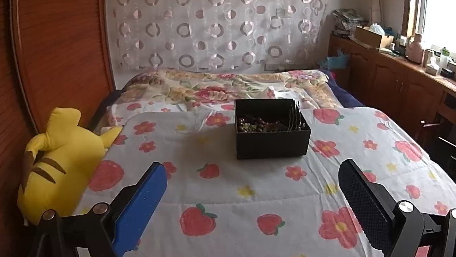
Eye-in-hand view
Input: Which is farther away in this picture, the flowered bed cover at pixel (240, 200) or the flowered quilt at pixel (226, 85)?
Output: flowered quilt
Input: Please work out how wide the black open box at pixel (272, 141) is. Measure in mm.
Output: 135
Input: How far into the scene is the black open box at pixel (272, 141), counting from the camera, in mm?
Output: 350
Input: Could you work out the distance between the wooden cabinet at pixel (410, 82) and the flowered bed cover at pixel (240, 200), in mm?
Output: 1524
